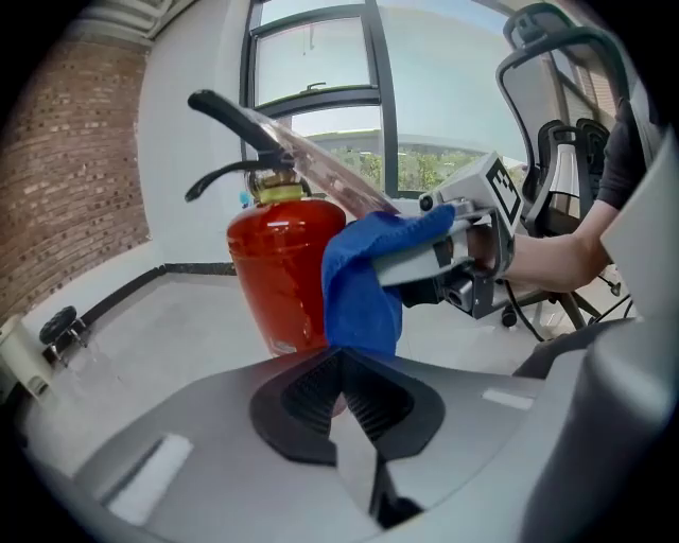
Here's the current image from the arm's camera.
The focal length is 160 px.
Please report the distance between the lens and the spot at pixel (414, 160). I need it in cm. about 81 cm
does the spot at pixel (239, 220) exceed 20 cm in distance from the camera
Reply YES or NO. NO
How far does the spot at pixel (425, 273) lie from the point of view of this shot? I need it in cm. about 12 cm
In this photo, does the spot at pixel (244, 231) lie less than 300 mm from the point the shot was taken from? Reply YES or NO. YES
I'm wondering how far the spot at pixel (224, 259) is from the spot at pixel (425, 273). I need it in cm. about 113 cm
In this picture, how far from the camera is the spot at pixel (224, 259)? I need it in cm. about 91 cm
